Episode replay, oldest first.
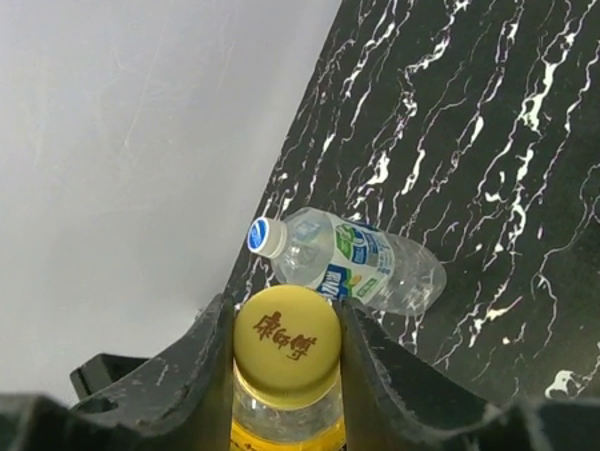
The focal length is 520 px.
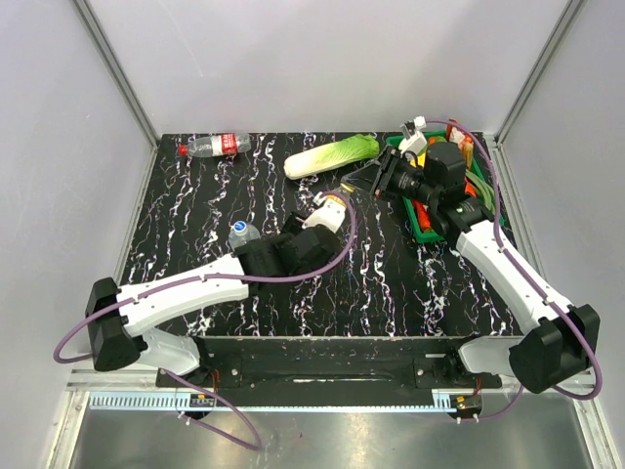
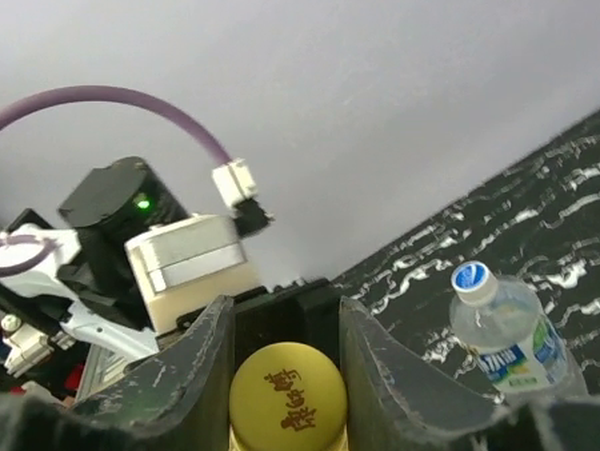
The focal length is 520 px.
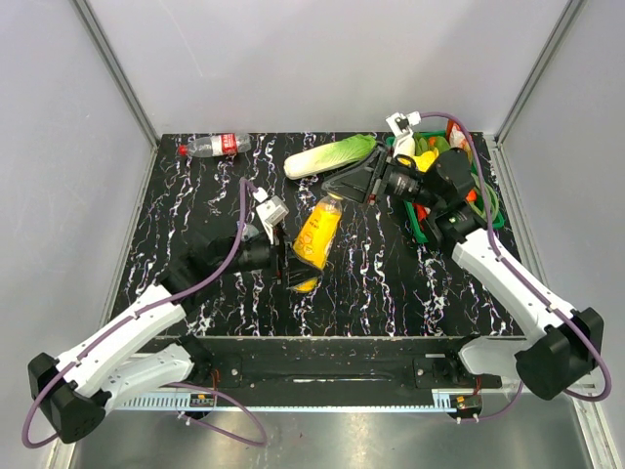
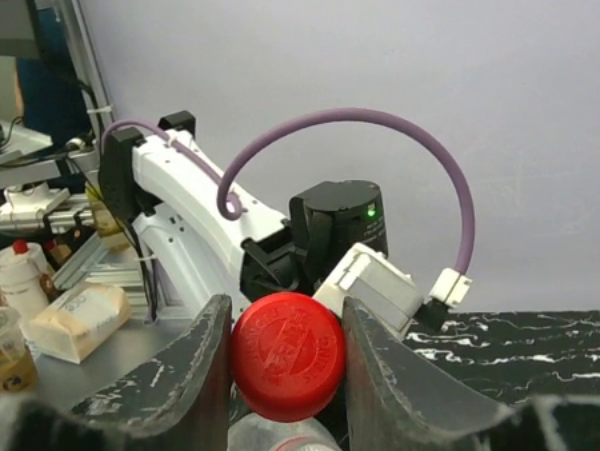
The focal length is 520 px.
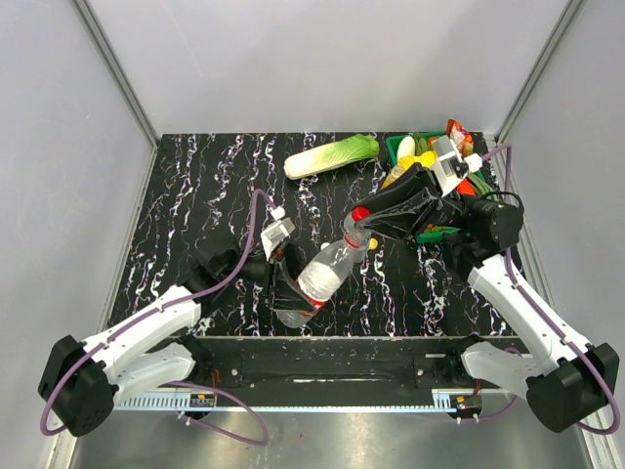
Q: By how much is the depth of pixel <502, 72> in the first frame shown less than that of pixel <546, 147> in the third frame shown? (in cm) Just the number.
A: 24.0
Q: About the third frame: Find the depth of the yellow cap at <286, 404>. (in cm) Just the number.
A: 11.8
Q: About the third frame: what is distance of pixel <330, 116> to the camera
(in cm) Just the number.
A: 75.9
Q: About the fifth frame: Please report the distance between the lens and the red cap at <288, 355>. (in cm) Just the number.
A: 12.9
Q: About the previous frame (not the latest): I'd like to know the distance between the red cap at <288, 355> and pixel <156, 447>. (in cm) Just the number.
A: 6.6
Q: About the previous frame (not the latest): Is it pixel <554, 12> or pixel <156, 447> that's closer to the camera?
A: pixel <156, 447>
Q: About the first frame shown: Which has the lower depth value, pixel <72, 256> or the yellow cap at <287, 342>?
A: yellow cap at <287, 342>
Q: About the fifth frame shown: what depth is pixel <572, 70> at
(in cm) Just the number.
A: 71.2
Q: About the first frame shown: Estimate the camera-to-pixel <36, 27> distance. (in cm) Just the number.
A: 65.2
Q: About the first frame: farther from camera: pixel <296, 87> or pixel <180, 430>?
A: pixel <296, 87>
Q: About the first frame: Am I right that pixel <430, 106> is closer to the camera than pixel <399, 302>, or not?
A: No.
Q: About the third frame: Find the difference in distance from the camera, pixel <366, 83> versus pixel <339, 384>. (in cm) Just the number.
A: 61.5
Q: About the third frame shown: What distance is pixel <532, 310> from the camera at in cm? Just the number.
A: 40.1
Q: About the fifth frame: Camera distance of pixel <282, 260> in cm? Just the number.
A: 43.2
